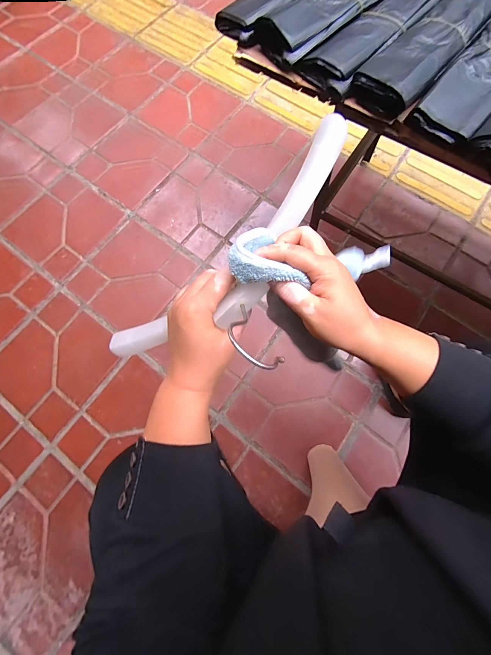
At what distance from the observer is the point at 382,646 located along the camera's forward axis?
0.650ft

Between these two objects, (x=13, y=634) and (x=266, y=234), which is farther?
(x=13, y=634)

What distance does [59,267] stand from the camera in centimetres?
97.9

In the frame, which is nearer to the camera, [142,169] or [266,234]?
[266,234]

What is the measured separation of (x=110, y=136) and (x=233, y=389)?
3.336 ft

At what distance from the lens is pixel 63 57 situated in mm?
1185

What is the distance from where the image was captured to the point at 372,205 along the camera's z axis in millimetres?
907

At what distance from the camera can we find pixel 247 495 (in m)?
0.816

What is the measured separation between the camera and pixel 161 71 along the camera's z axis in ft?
3.659

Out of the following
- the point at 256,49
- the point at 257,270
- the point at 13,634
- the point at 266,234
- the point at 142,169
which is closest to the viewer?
the point at 257,270

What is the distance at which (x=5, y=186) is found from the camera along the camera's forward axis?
1078mm

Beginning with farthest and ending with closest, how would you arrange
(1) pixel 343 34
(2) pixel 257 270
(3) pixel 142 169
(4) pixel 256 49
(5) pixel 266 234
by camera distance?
(3) pixel 142 169
(4) pixel 256 49
(1) pixel 343 34
(5) pixel 266 234
(2) pixel 257 270

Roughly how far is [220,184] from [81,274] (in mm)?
526

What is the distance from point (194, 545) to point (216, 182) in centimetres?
97.6

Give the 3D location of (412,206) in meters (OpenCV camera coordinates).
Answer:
(0.560, -0.408, 0.908)

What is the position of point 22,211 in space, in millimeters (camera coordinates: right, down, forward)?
(-749, -408, 1045)

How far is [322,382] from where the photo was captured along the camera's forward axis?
84.4 centimetres

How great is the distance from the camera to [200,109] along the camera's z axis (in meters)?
1.052

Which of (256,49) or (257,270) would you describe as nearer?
(257,270)

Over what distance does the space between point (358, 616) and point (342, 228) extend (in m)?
0.680

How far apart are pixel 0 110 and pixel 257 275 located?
1551mm

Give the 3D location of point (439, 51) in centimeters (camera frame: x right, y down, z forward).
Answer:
(27.0, -38.4, 34.1)

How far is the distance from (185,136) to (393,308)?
37.30 inches
